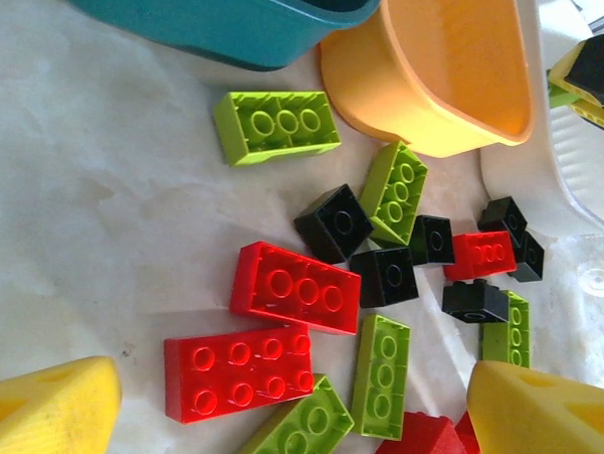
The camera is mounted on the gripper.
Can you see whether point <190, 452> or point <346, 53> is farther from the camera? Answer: point <346, 53>
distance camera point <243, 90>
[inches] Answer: 8.6
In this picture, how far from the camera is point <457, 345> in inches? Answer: 11.3
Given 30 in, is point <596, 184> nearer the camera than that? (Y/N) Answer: Y
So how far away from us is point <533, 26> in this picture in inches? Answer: 13.1
